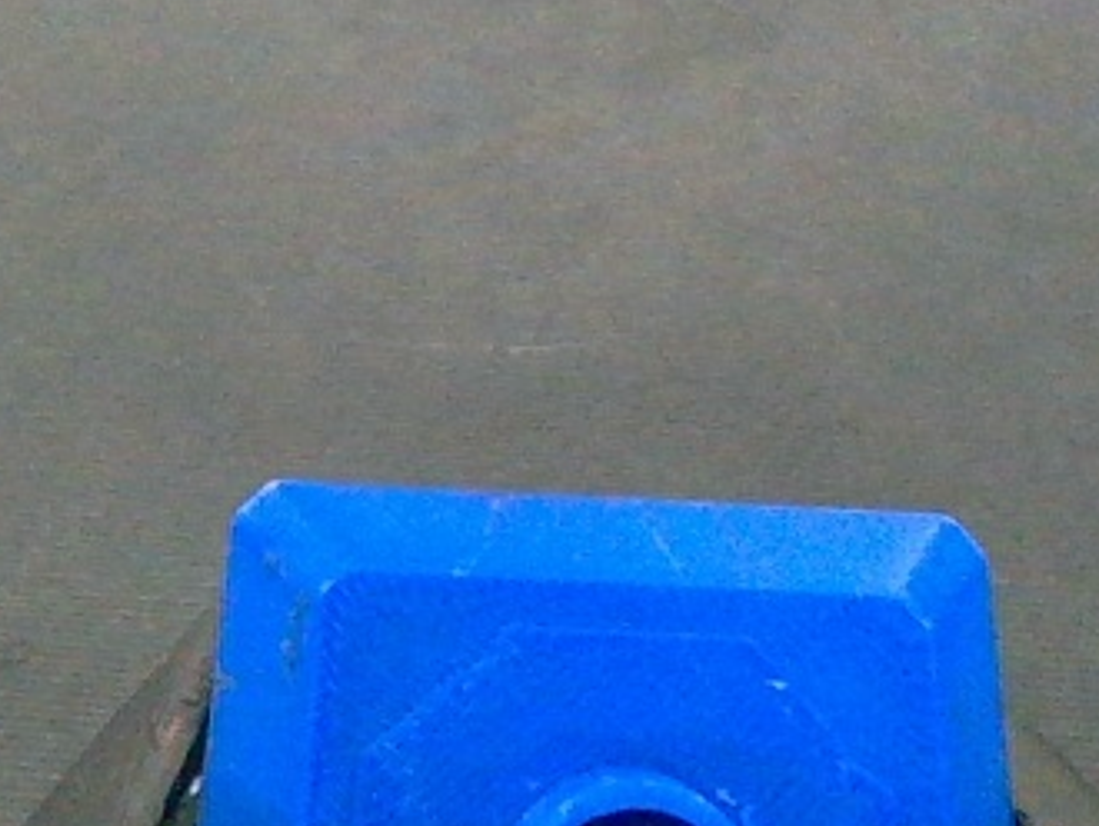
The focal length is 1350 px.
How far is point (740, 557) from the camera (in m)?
0.074
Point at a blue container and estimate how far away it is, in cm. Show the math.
Position in the image: (617, 794)
Edges: (204, 784), (1007, 784)
Size in pixels = 1007 - 204 = 803 px
Physical size ≈ 4.3 cm
Depth = focal length × physical size / size in pixels = 1350 × 4.3 / 803 = 7.2 cm
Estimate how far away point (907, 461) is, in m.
0.362
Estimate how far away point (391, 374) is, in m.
0.396
